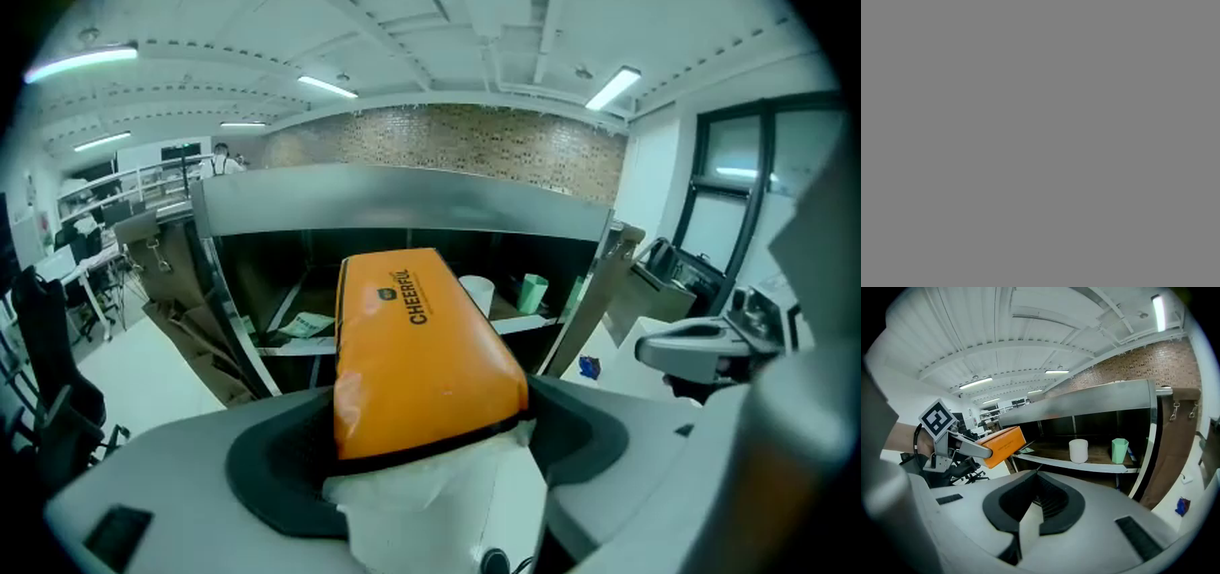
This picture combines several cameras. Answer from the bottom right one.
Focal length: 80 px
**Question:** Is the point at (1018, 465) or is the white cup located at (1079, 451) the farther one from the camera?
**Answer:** The point at (1018, 465).

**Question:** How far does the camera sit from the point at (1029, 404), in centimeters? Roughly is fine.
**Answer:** 35 cm.

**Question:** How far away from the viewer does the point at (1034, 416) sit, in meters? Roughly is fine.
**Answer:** 0.36 m.

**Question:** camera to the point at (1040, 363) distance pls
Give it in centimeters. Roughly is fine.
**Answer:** 287 cm.

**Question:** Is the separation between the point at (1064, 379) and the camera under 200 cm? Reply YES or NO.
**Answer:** NO.

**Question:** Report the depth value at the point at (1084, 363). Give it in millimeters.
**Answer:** 2986 mm.

